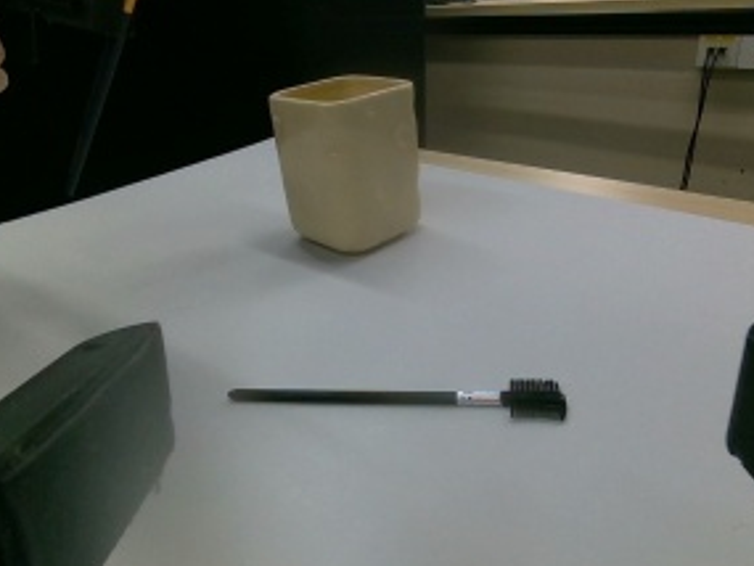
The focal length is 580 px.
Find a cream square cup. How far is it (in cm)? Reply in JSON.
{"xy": [345, 117], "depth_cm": 36.5}
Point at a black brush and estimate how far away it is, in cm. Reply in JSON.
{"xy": [535, 400], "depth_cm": 26.3}
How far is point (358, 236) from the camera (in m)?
0.410
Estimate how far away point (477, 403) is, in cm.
27.1
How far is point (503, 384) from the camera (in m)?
0.282
